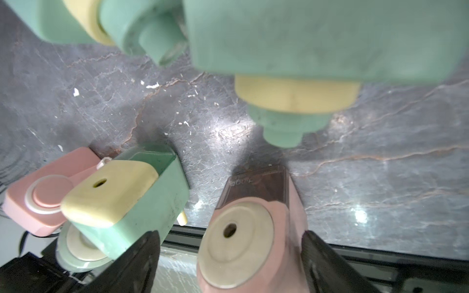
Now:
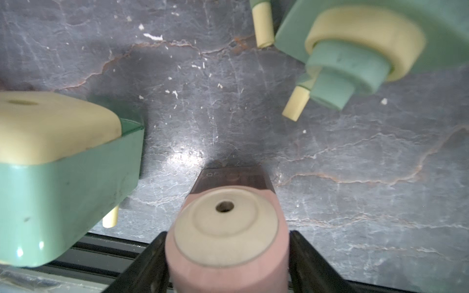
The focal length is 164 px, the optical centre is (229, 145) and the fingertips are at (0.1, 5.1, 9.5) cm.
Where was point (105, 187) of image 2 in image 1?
[164, 211]
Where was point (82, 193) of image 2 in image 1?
[148, 224]
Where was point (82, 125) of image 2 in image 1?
[129, 187]
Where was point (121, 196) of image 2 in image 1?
[179, 209]
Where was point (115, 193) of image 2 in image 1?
[173, 210]
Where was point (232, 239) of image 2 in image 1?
[234, 263]
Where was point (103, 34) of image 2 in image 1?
[125, 98]
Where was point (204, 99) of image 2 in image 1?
[208, 119]
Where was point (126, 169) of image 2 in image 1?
[174, 192]
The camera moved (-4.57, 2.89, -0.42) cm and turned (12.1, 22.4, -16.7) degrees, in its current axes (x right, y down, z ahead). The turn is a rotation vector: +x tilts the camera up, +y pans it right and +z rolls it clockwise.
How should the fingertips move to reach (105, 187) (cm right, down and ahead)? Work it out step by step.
Match in image 1: (164, 211)
Lens distortion: small
Without the rotation = (164, 211) rotated by (-12.1, -22.4, 16.7) degrees = (19, 243)
Parallax in x = 19 - 105 = -86 px
Pixels from centre = 19 - 229 = -210 px
Depth = (focal length * move right - pixels from centre * move ahead) / parallax = (164 * (-4.57) - (-210) * (-0.42)) / (-86) = (-749.48 - 88.2) / (-86) = -837.68 / (-86) = 9.7 cm
Right of the camera: about -7.4 cm
Down from the camera: about 2.3 cm
From the fingertips = (right, down, depth) - fingertips = (-7.4, 2.3, 9.7) - (0.1, 5.1, 9.5) = (-7.5, -2.8, 0.2) cm
Would the fingertips close on that exact spot? no
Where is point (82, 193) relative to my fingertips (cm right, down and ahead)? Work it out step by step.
Match in image 1: (148, 224)
Lens distortion: small
Without the rotation = (148, 224) rotated by (-12.1, -22.4, 16.7) degrees = (-27, 263)
Parallax in x = -27 - 82 = -109 px
Pixels from centre = -27 - 229 = -256 px
Depth = (focal length * move right - pixels from centre * move ahead) / parallax = (164 * (-4.57) - (-256) * (-0.42)) / (-109) = (-749.48 - 107.52) / (-109) = -857 / (-109) = 7.9 cm
Right of the camera: about -7.1 cm
Down from the camera: about 2.1 cm
From the fingertips = (right, down, depth) - fingertips = (-7.1, 2.1, 7.9) - (0.1, 5.1, 9.5) = (-7.2, -3.0, -1.6) cm
Would the fingertips close on that exact spot? no
